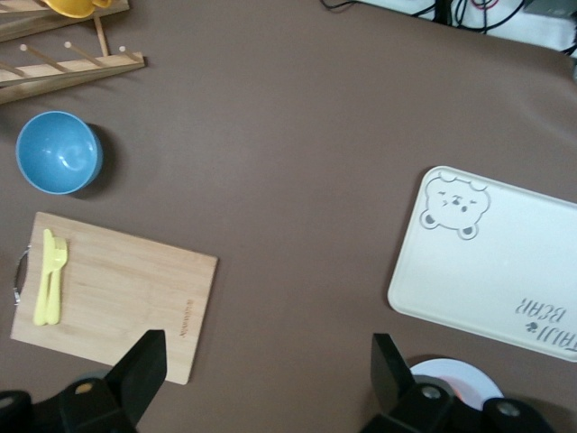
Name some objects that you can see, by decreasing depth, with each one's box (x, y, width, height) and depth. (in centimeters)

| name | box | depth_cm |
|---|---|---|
| wooden cutting board | [11, 213, 206, 171] | 61.8 |
| white rectangular tray | [388, 167, 189, 195] | 61.4 |
| yellow knife | [33, 229, 21, 97] | 61.4 |
| yellow fork | [46, 236, 22, 89] | 61.3 |
| white round plate | [410, 358, 93, 52] | 60.9 |
| blue bowl | [16, 111, 87, 84] | 60.1 |
| wooden rack | [0, 0, 145, 105] | 57.4 |

